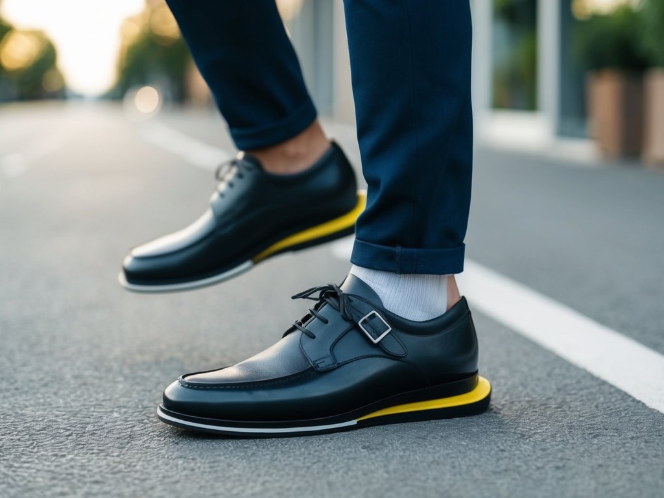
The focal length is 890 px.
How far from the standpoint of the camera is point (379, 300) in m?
1.19

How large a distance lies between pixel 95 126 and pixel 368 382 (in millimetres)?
18659

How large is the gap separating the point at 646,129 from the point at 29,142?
8.16 metres

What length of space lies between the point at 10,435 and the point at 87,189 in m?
4.27

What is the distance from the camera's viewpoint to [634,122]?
256 inches

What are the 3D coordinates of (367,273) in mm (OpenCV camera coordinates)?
(49, 33, 1214)

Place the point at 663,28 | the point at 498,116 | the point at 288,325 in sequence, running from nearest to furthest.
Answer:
the point at 288,325 < the point at 663,28 < the point at 498,116

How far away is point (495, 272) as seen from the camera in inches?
96.2

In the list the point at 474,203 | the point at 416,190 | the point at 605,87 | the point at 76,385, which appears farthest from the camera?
the point at 605,87

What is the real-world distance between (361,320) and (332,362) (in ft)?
0.22

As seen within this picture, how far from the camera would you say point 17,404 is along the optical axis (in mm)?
1291

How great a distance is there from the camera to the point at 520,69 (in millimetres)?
9918

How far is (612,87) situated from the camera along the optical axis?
21.9ft

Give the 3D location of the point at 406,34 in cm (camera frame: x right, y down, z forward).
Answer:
(9, -27, 113)

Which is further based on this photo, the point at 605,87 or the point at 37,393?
the point at 605,87

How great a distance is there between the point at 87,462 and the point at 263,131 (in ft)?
2.26

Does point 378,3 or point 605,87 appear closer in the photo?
point 378,3

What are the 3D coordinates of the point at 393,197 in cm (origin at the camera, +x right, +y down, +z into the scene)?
(8, -7, 117)

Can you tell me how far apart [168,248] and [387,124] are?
1.76 ft

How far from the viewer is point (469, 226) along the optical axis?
11.2 feet

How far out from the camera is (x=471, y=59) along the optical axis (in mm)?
1181

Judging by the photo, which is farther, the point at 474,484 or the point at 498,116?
the point at 498,116

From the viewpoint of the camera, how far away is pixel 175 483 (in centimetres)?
98
